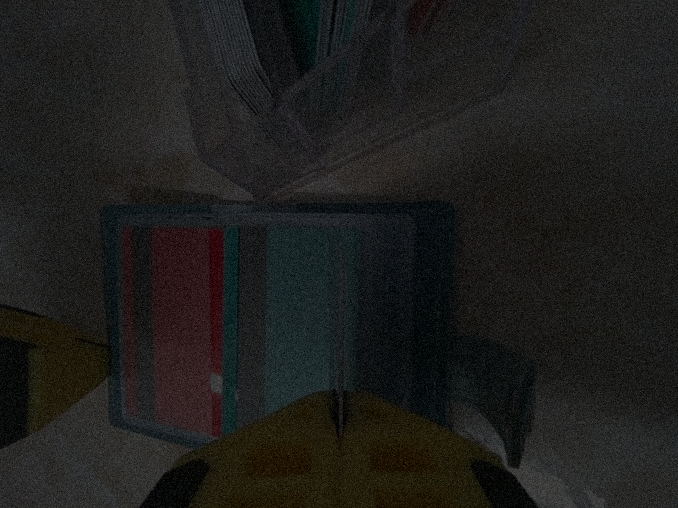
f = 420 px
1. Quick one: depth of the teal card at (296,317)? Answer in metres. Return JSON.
{"answer_m": 0.142}
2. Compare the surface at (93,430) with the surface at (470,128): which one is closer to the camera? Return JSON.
{"answer": "surface at (470,128)"}
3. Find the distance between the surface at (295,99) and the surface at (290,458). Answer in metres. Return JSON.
{"answer_m": 0.076}
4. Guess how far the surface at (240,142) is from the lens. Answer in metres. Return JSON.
{"answer_m": 0.111}
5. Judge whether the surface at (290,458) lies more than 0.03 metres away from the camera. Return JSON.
{"answer": true}
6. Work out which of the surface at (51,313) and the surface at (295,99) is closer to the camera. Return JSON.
{"answer": "surface at (295,99)"}
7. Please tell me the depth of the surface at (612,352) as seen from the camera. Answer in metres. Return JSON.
{"answer_m": 0.111}
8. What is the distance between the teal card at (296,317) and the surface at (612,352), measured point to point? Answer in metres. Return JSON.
{"answer_m": 0.093}
